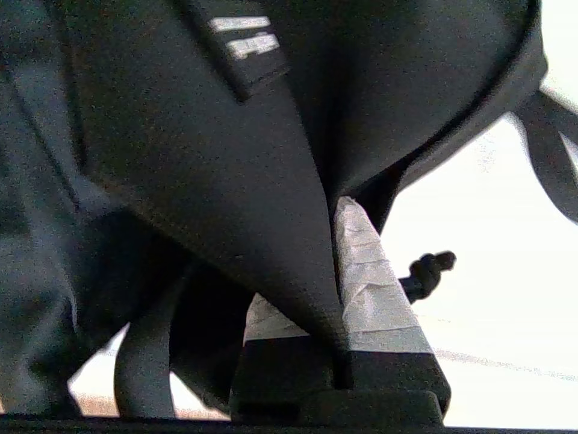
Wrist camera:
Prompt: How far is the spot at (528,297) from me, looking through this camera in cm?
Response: Estimated at 33.0 centimetres.

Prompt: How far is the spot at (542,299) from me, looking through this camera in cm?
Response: That's 33.3 centimetres.

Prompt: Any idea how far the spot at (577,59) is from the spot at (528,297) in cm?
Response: 21.2 centimetres

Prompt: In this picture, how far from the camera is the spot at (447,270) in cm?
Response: It's 30.9 centimetres away.

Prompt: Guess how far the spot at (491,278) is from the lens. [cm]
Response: Maybe 32.1 centimetres.

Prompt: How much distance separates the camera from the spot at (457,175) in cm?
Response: The camera is 31.5 centimetres from the spot at (457,175).

